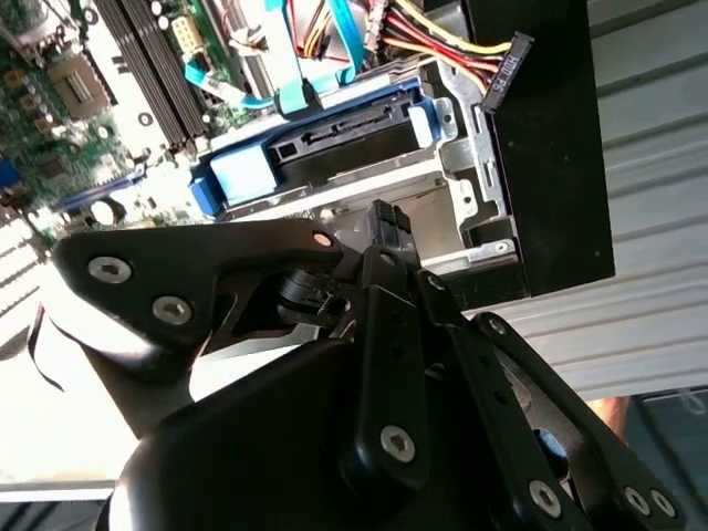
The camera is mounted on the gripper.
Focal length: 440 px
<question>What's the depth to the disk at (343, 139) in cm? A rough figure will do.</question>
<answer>The distance from the camera to the disk at (343, 139) is 19 cm.</answer>
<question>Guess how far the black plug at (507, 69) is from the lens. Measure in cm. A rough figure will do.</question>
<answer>The estimated depth of the black plug at (507, 69) from the camera is 14 cm.</answer>
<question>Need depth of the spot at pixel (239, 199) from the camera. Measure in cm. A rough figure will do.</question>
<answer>The distance between the lens and the spot at pixel (239, 199) is 20 cm.</answer>
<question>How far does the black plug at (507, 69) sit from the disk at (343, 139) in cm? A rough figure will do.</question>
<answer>The real-world distance between the disk at (343, 139) and the black plug at (507, 69) is approximately 8 cm.</answer>
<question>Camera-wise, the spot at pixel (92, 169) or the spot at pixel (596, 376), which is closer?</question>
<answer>In the comparison between the spot at pixel (92, 169) and the spot at pixel (596, 376), the closer to the camera is the spot at pixel (92, 169).</answer>
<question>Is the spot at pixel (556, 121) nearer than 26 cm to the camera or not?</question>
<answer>Yes.</answer>
